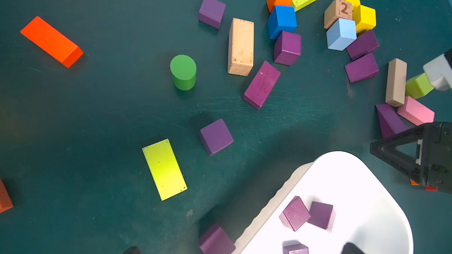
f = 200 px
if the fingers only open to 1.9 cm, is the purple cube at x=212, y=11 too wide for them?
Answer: yes
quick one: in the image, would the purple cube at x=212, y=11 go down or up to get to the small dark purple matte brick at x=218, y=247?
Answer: down
